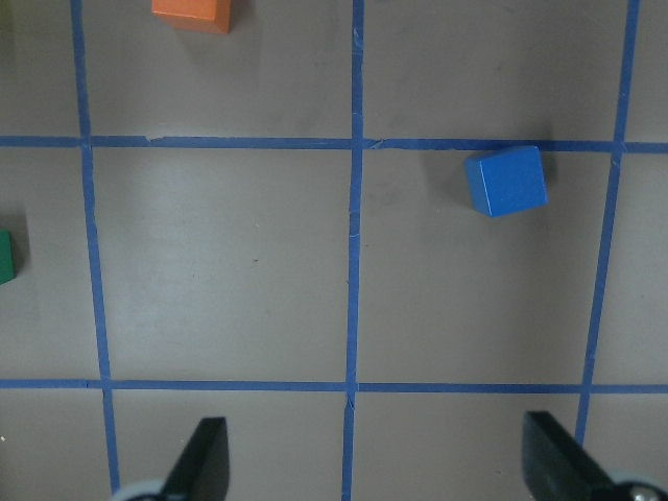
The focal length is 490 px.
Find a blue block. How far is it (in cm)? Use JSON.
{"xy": [506, 182], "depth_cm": 39.7}
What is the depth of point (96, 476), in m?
0.511
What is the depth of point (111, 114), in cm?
43.6
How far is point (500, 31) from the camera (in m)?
0.422
